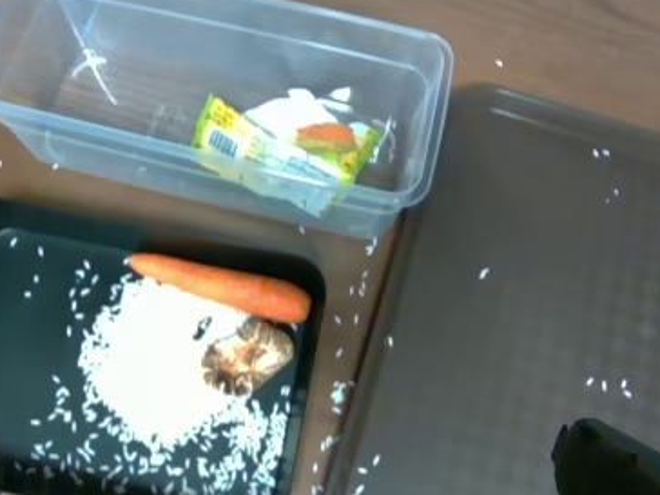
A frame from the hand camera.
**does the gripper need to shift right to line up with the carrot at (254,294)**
Nope.

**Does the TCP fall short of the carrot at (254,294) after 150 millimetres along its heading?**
Yep.

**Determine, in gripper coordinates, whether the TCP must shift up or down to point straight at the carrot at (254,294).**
Down.

